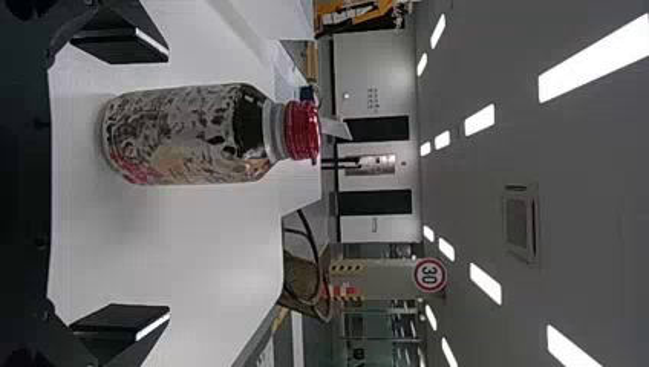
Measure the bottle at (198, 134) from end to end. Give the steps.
Actual size: about 13.3 cm
Opposite edges: (103, 139), (318, 129)
Size in the image = sqrt((318 - 103)^2 + (139 - 129)^2) = 215 px
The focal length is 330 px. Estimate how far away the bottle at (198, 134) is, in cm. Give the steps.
Depth = focal length * actual size / size in the image = 330 * 13.3 / 215 = 20.4 cm
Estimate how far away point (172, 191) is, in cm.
28.4
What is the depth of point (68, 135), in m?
0.184
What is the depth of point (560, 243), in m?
2.904
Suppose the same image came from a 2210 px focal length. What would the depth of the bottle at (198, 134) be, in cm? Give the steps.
Depth = focal length * actual size / size in the image = 2210 * 13.3 / 215 = 136.7 cm
